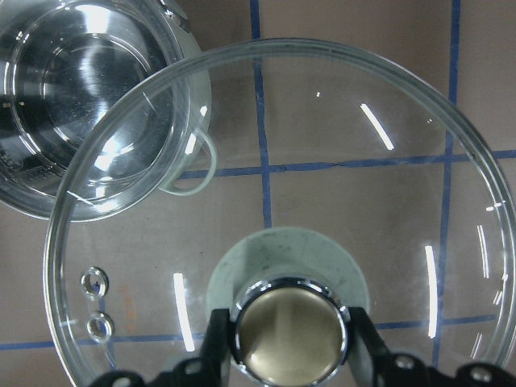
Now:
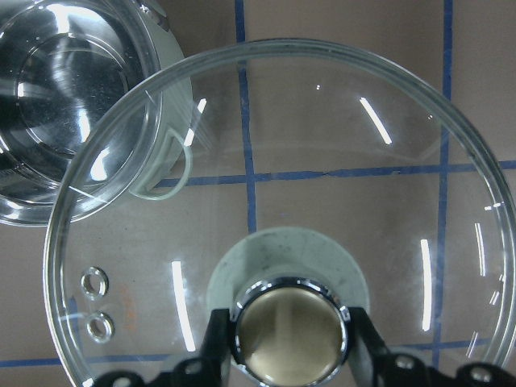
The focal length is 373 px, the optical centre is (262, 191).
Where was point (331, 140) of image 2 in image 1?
[345, 134]
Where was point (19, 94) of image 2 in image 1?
[45, 94]
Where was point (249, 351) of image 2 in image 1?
moved
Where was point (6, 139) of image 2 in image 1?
[36, 139]
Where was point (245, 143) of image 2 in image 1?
[262, 137]
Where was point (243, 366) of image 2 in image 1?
moved
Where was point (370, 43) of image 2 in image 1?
[381, 39]
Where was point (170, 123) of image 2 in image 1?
[199, 124]
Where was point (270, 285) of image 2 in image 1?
moved
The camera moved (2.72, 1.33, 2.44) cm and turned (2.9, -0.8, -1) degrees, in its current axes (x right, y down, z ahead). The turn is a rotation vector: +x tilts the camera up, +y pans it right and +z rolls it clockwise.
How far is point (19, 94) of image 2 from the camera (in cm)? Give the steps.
Same point in image 1: (45, 94)
Lens distortion: small
With the camera's turn undone = (45, 94) rotated by (-2.9, 0.8, 1) degrees = (56, 111)
Disparity in x = 56 - 19 = 37 px
Pixels from centre = 56 - 262 = -206 px
Depth = (focal length * move right - pixels from centre * move ahead) / disparity = (373 * 2.72 - (-206) * 2.44) / 37 = (1014.56 - (-502.64)) / 37 = 1517.2 / 37 = 41.0 cm
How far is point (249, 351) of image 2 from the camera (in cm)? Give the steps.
Same point in image 1: it moved, so can't triangulate
Depth by eye ≈ 13.2 cm
